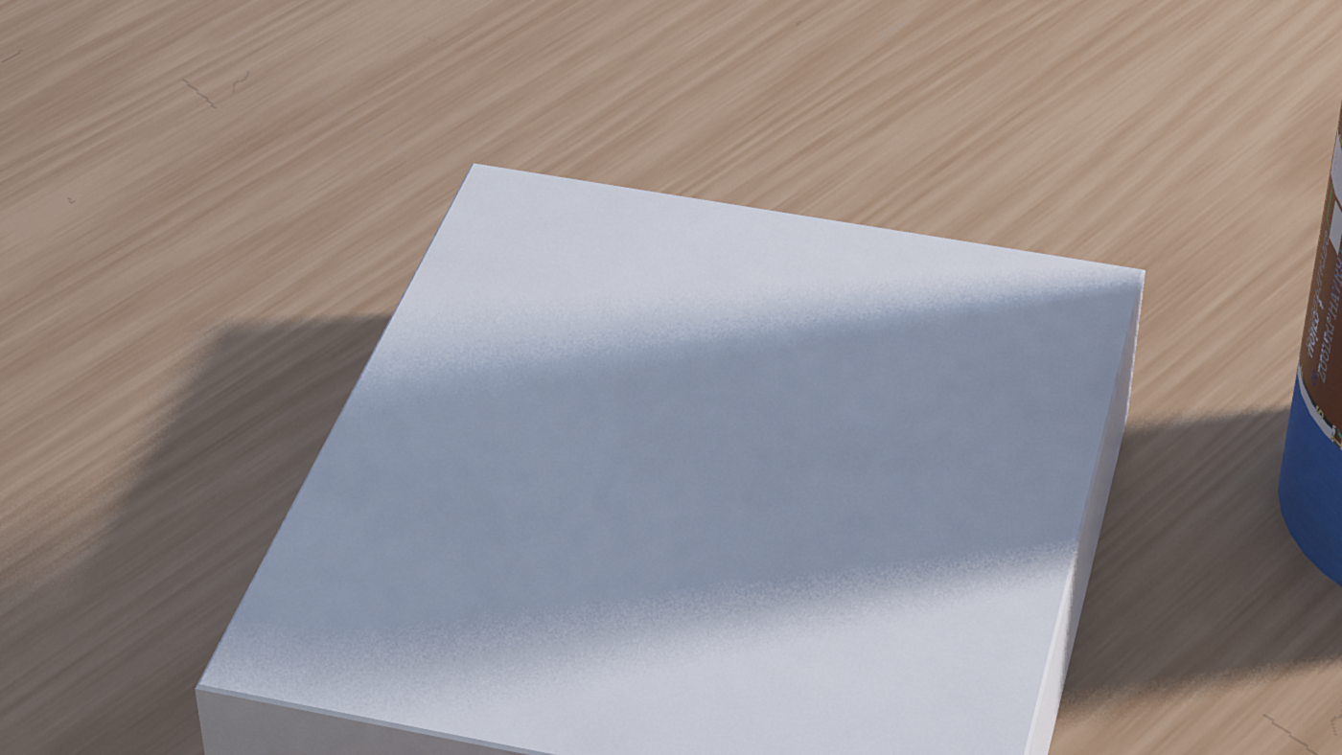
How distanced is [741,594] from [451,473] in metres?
0.08

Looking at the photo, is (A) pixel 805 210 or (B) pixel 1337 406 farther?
(A) pixel 805 210

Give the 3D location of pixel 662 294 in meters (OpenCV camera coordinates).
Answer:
(-0.002, -0.021, 0.772)

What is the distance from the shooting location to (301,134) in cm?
90.8

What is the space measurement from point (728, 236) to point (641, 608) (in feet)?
0.45

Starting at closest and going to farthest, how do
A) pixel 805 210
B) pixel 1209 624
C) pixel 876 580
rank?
pixel 876 580
pixel 1209 624
pixel 805 210

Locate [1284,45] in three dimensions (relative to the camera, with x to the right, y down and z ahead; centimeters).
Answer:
(18.6, -10.1, 94.1)

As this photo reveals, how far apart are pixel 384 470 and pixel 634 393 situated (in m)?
0.06

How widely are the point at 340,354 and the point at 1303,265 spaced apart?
0.27 meters

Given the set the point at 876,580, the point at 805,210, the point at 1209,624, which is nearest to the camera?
the point at 876,580

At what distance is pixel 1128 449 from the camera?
80.2cm

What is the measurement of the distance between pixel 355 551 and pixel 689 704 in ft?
0.29

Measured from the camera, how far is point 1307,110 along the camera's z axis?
36.02 inches

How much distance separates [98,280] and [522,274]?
14.4cm

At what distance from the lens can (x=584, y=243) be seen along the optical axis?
0.79 meters

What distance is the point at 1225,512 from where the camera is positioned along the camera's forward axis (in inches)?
30.86

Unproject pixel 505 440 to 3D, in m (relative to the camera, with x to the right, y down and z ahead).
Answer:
(-0.039, 0.015, 0.731)

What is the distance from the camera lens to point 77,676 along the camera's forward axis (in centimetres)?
74.2

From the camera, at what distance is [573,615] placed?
68.6 centimetres

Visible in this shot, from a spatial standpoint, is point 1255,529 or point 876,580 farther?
point 1255,529

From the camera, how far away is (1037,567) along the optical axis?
69.7 cm

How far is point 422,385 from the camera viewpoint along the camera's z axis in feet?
2.45
